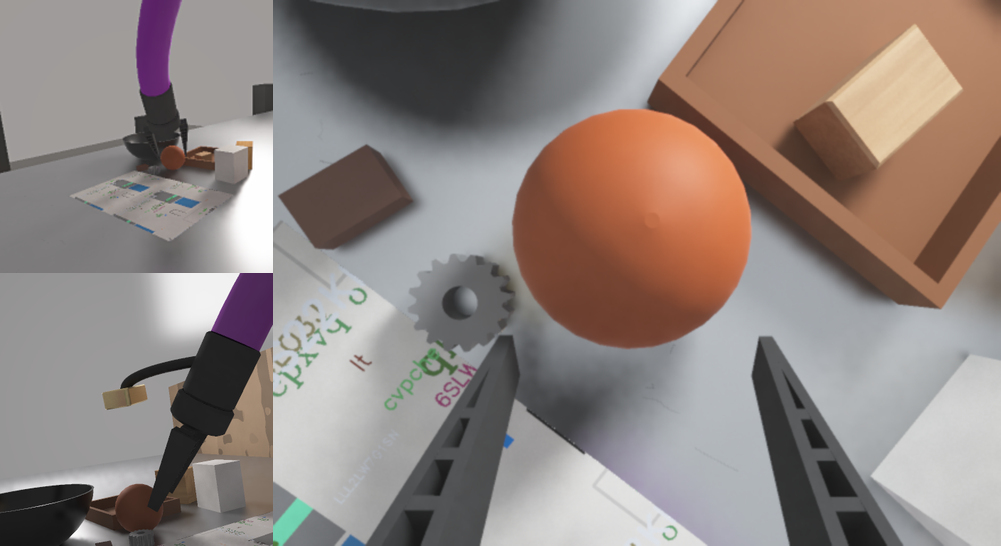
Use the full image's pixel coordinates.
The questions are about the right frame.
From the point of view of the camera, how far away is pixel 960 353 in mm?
194

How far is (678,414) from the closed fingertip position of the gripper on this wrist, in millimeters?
58

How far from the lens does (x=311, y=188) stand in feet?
0.488

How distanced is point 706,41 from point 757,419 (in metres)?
0.132

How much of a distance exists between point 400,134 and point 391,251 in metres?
0.039

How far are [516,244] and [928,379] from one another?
0.167 metres

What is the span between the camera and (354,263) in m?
0.162

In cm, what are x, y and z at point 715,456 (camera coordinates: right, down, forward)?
(2.9, 6.7, 18.0)

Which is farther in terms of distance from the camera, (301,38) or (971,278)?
(971,278)

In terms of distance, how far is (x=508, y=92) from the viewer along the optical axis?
0.168 meters

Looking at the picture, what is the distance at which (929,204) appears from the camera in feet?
0.617

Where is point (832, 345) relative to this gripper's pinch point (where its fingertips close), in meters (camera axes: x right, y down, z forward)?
(0.074, 0.006, 0.056)

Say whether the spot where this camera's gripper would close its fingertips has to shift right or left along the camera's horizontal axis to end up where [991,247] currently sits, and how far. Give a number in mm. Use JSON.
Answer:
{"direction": "right", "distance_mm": 141}

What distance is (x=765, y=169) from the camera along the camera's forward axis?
0.527 ft

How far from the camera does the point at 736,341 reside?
0.593 feet

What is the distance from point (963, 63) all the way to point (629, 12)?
130mm

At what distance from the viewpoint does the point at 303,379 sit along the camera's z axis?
16.0cm

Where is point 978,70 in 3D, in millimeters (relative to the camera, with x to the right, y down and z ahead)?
(132, -79, 190)

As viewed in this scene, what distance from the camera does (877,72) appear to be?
0.515ft

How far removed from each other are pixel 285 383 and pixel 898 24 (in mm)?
250

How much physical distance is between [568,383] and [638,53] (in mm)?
120

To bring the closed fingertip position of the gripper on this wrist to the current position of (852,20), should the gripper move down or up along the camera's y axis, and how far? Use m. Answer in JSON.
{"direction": "up", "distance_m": 0.116}

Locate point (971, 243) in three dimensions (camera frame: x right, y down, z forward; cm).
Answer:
(11.6, -1.0, 16.9)
